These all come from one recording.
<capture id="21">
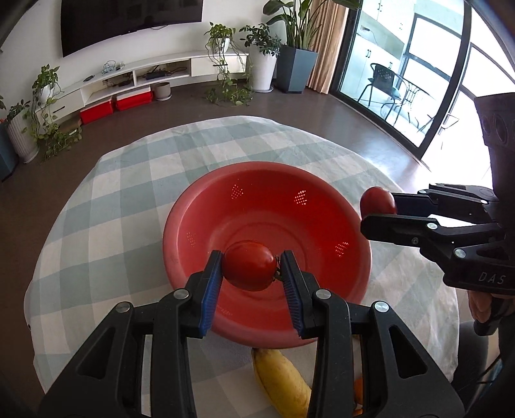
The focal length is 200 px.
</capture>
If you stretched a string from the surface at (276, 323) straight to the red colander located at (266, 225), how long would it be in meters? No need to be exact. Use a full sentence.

From the surface at (276, 323) to the red colander located at (266, 225) it is 0.13 m.

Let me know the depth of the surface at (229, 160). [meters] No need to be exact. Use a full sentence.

In this image, the depth of the surface at (229, 160) is roughly 0.34 m.

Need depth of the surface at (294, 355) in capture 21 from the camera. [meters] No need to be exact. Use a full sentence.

The range from the camera to the surface at (294, 355) in capture 21 is 0.16 m.

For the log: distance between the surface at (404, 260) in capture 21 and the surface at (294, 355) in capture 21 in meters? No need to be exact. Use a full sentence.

The distance separating the surface at (404, 260) in capture 21 and the surface at (294, 355) in capture 21 is roughly 0.23 m.

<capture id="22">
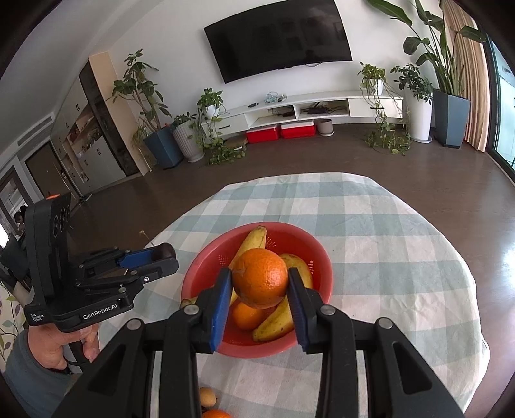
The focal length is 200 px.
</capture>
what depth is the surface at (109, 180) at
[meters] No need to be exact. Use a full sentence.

Looking through the camera, the surface at (109, 180) is about 3.02 m away.

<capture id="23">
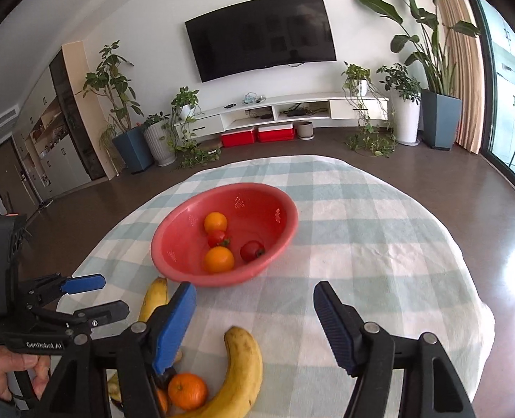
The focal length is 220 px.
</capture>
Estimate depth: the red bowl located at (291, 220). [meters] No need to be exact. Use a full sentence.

The red bowl located at (291, 220) sits 0.25 m from the camera.

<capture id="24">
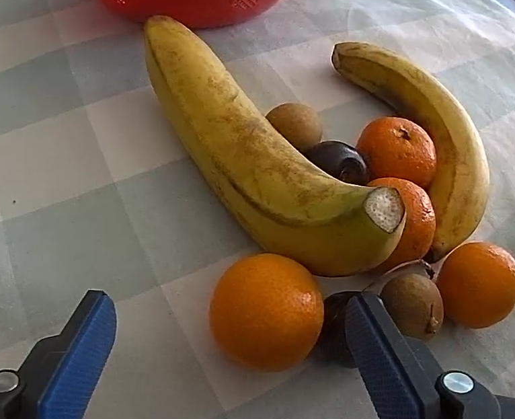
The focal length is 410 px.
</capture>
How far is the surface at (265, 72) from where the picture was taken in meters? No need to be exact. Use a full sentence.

From the viewpoint of this photo, the surface at (265, 72) is 0.23 m away.

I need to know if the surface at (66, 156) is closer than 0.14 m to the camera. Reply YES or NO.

NO.

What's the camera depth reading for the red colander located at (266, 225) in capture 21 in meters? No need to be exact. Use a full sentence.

In camera coordinates, the red colander located at (266, 225) in capture 21 has a depth of 0.25 m.

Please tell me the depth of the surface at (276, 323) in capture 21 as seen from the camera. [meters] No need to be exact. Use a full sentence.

Along the camera's viewing axis, the surface at (276, 323) in capture 21 is 0.15 m out.

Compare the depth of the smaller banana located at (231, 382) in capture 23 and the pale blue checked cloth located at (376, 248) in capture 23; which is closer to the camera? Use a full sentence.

For the smaller banana located at (231, 382) in capture 23 versus the pale blue checked cloth located at (376, 248) in capture 23, closer to the camera is the smaller banana.

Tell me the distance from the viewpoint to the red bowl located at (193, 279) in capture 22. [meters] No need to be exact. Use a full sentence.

Looking through the camera, the red bowl located at (193, 279) in capture 22 is about 0.26 m away.

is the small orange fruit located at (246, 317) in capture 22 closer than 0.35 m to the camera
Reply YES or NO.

YES.

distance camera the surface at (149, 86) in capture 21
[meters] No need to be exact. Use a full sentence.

The surface at (149, 86) in capture 21 is at a depth of 1.40 m.

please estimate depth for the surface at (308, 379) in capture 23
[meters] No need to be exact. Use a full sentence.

Seen from the camera, the surface at (308, 379) in capture 23 lies at a depth of 0.15 m.

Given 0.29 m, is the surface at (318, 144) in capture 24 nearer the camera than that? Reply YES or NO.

YES.

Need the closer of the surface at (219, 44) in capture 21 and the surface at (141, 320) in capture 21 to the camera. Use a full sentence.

Looking at the surface at (219, 44) in capture 21 and the surface at (141, 320) in capture 21, what sits nearer the lens is the surface at (141, 320) in capture 21.

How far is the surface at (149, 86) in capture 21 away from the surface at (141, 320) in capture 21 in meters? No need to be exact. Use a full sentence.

The surface at (149, 86) in capture 21 and the surface at (141, 320) in capture 21 are 1.97 m apart.

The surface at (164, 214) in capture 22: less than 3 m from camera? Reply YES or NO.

YES.

